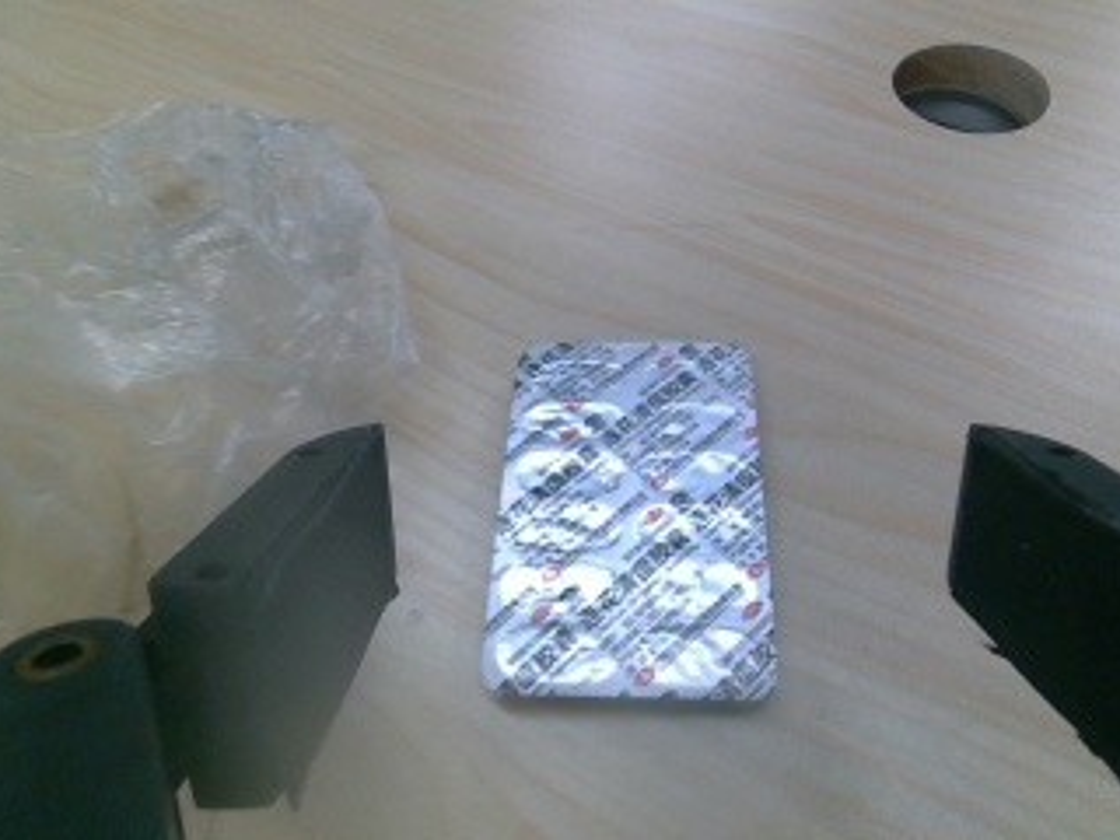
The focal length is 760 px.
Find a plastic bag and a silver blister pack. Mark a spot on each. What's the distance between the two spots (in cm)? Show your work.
Plastic bag: at (138, 323), depth ≈ 14.4 cm
Silver blister pack: at (628, 593), depth ≈ 15.5 cm
Difference across the image ≈ 10.8 cm
Depth difference = 15.5 − 14.4 = 1.1 cm
Distance = √(difference across the image² + depth difference²) = √(10.8² + 1.1²) = 10.9 cm
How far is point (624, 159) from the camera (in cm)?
24.2
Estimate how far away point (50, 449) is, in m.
0.13
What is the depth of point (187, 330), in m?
0.15
